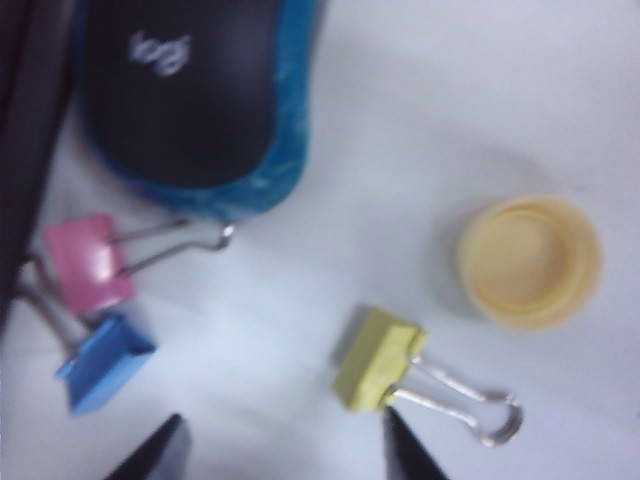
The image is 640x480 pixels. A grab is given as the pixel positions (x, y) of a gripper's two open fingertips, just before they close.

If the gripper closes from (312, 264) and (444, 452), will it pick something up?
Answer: No

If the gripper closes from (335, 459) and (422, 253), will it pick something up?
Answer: Yes

